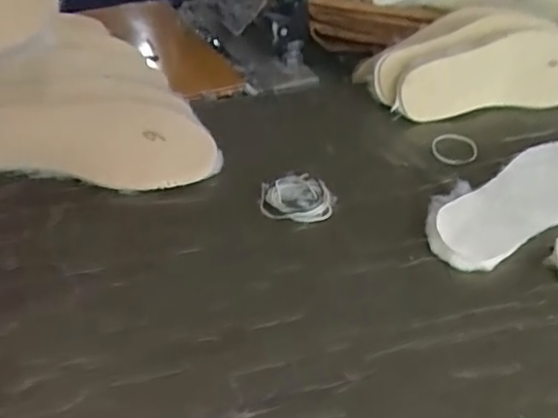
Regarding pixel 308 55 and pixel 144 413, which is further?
pixel 308 55

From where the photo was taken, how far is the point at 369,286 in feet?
1.481

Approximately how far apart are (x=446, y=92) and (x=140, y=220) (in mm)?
367

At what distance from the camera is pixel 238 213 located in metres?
0.510

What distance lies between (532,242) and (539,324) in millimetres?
88

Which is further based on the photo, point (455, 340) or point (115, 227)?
point (115, 227)

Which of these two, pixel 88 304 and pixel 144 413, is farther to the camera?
pixel 88 304

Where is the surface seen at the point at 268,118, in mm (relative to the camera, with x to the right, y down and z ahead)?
(-11, -100, 625)

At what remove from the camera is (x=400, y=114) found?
2.091ft

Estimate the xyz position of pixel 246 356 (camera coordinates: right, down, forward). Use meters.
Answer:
(-0.023, 0.103, 0.393)

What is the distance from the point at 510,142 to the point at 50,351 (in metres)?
0.496

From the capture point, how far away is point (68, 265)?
0.449m

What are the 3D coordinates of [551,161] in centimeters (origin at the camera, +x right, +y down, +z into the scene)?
(27.1, -4.8, 56.0)

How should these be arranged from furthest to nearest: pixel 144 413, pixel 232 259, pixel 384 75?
pixel 384 75 > pixel 232 259 > pixel 144 413

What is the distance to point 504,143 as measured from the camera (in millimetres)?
609

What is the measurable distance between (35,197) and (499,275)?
1.350ft

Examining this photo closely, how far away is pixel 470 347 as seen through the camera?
41.0 centimetres

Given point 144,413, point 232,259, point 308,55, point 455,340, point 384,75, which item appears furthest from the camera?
point 308,55

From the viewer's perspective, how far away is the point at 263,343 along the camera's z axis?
403 mm

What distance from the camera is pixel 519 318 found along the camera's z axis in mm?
431

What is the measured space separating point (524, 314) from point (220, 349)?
23.4 centimetres

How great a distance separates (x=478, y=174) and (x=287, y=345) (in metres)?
0.274

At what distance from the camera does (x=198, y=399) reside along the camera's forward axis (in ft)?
1.198
